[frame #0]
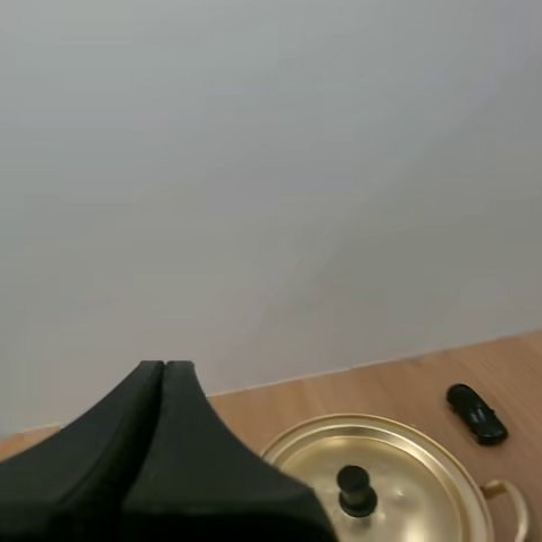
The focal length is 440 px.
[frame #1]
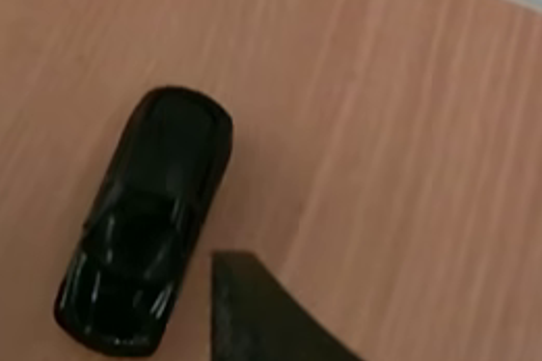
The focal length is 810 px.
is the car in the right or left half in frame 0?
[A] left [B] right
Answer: B
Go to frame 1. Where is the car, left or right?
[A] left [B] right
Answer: A
